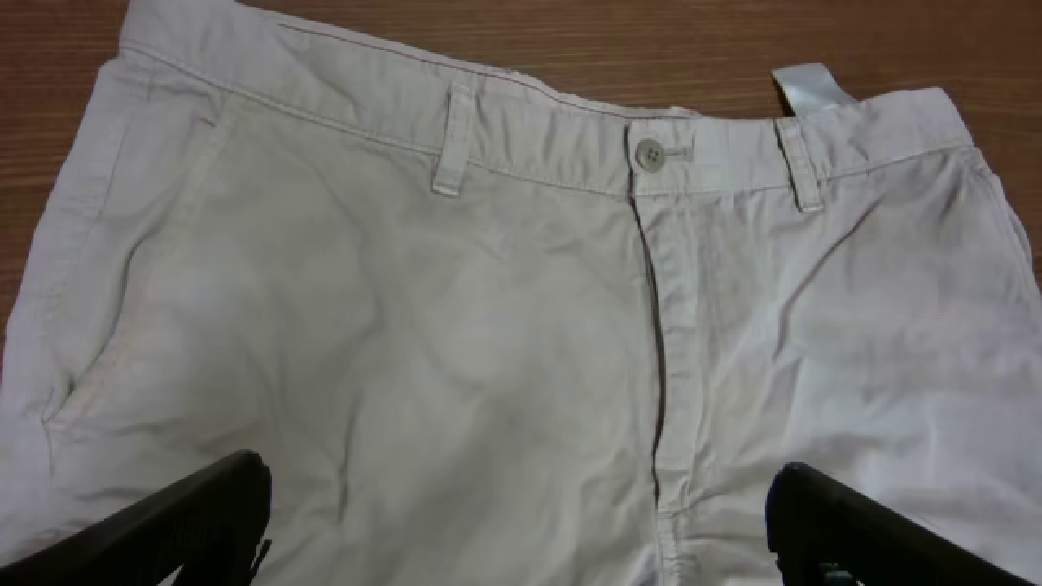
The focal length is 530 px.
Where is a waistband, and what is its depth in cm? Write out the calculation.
Position in the image: (363, 83)
Edge pixels: (178, 67), (903, 157)
Apparent span = √((903 - 178)² + (157 - 67)²) = 731 px
Physical span ≈ 38.9 cm
Depth = focal length × physical span / apparent span = 530 × 38.9 / 731 = 28.2 cm
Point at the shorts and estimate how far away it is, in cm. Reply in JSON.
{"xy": [533, 306], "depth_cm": 25.6}
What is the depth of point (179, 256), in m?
0.226
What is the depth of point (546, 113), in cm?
27.7
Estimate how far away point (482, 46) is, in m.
0.277
